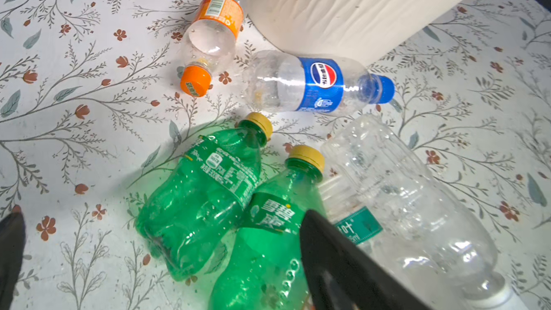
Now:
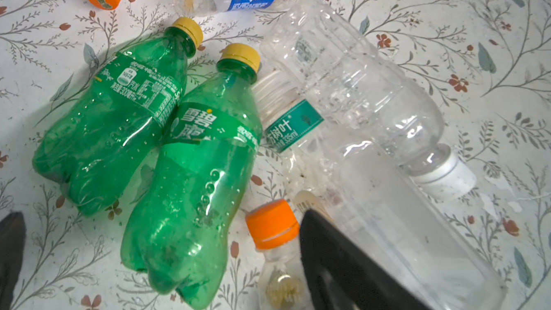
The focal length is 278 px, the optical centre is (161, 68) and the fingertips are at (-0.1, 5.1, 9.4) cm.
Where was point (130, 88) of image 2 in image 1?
[218, 171]
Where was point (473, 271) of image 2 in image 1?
out of view
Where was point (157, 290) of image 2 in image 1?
out of view
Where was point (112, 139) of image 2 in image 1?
[206, 215]
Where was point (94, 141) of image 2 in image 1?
[191, 214]
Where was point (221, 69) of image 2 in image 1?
[290, 166]
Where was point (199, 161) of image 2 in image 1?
[271, 248]
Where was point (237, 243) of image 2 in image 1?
out of view
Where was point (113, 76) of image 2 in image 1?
[202, 158]
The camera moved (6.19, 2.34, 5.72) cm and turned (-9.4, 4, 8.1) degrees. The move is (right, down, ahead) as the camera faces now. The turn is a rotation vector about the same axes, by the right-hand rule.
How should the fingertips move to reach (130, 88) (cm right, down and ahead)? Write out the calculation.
Same point in image 1: (218, 171)
Lens distortion: small
With the camera's turn undone = (218, 171) rotated by (9.4, -4, -8.1) degrees = (206, 114)
Parallax in x = 206 − 130 = 76 px
Pixels from centre = 206 − 161 = 45 px
Depth = (focal length × move right − pixels from centre × move ahead) / parallax = (278 × 6.19 − 45 × 5.72) / 76 = (1720.82 − 257.4) / 76 = 1463.42 / 76 = 19.3 cm
Right of the camera ≈ -2.1 cm
Down from the camera ≈ 1.2 cm
Offset = (right, down, depth) − fingertips = (-2.1, 1.2, 19.3) − (-0.1, 5.1, 9.4) = (-2.0, -3.9, 9.9) cm
Between the fingers? no
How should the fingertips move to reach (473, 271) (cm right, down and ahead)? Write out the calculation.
Same point in image 1: out of view, so can't triangulate
Depth ≈ 14.8 cm
Right of the camera ≈ 16.7 cm
Down from the camera ≈ 10.1 cm
Offset = (right, down, depth) − fingertips = (16.7, 10.1, 14.8) − (-0.1, 5.1, 9.4) = (16.8, 5.0, 5.4) cm
Between the fingers? no
